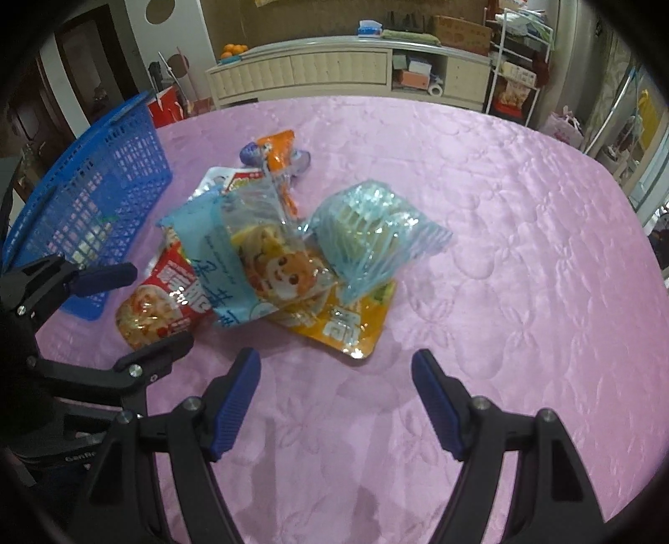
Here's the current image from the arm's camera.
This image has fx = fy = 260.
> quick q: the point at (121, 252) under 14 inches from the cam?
Yes
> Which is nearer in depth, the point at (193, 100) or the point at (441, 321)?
The point at (441, 321)
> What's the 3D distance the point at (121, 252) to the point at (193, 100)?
~83.4 inches
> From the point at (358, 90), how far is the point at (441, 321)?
~60.6 inches
